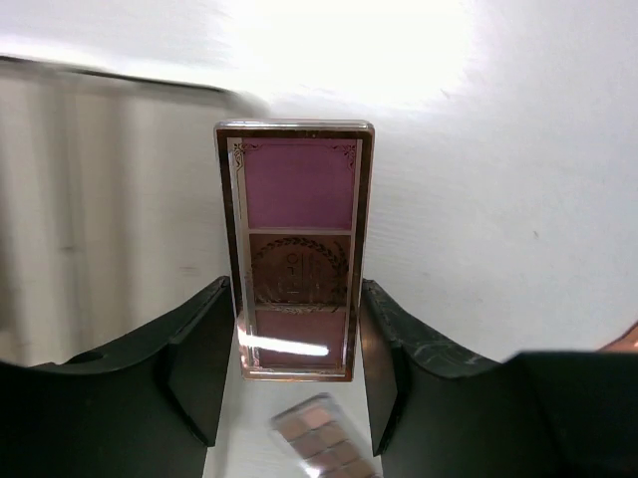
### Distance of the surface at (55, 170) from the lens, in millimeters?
228 millimeters

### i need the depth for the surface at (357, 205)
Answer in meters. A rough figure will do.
0.12 meters

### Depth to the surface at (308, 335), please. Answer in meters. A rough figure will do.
0.15 meters

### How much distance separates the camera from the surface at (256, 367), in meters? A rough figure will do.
0.16 meters

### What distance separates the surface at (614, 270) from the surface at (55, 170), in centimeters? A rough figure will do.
34 centimeters

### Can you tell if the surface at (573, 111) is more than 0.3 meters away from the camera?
nope

